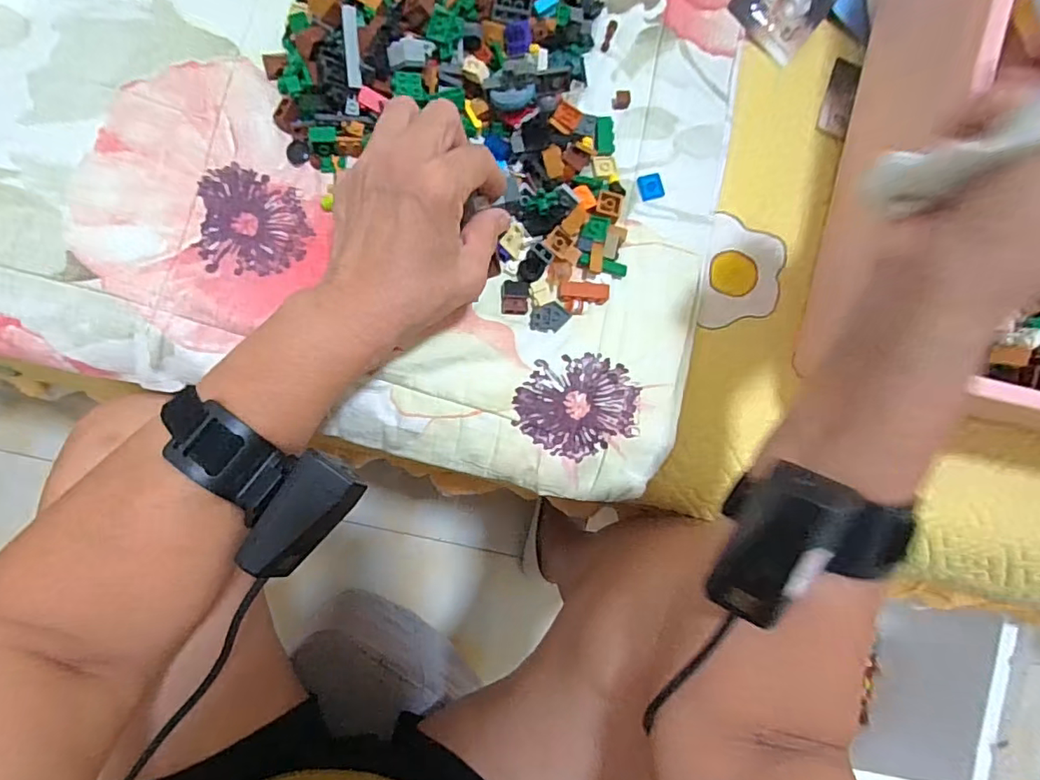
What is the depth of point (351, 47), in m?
0.329
